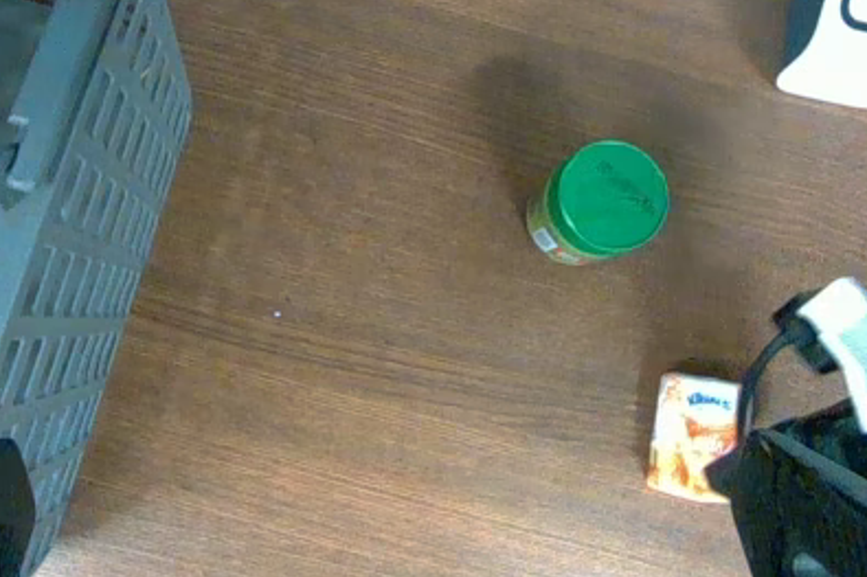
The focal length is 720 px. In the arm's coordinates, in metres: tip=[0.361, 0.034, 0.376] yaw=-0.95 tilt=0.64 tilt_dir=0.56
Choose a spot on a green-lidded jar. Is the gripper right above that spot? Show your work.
Green-lidded jar: at (598, 211)
Going straight down, the gripper lands at: (358, 380)
Gap right in the image: about 0.138 m
Gap up in the image: about 0.102 m
Image right, in the arm's axes = (cos(yaw), sin(yaw)) = (cos(-0.95), sin(-0.95)) = (0.582, -0.813)
Image up, in the arm's axes = (-sin(yaw), cos(yaw)) = (0.813, 0.582)
Move = gap right * image right + gap up * image up = 0.138 * (0.582, -0.813) + 0.102 * (0.813, 0.582) = (0.163, -0.053) m
Target = tip + move = (0.361, 0.034) + (0.163, -0.053) = (0.524, -0.019) m
Distance to move = sqrt(0.163^2 + (-0.053)^2) = 0.171 m
Lined up (within 0.02 m)? 0.171 >= 0.02, so no
